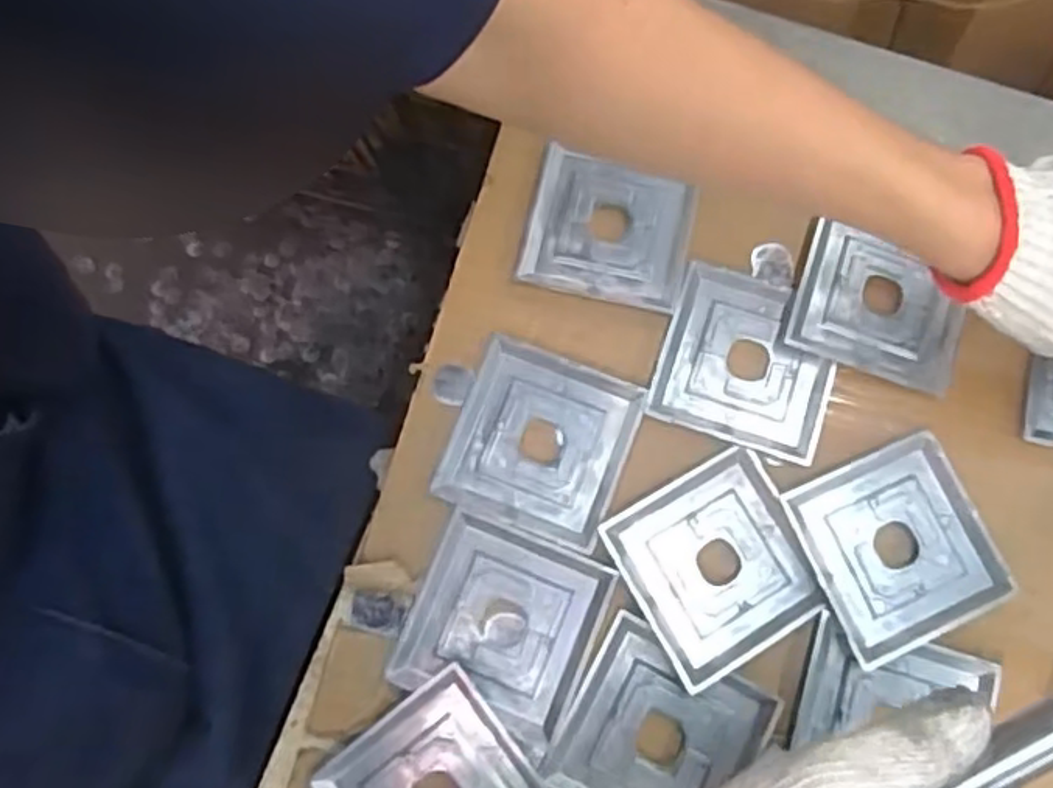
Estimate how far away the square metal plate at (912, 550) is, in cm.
44.0
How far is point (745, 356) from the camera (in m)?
0.466
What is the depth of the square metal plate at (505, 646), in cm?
43.3
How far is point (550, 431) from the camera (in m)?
0.456
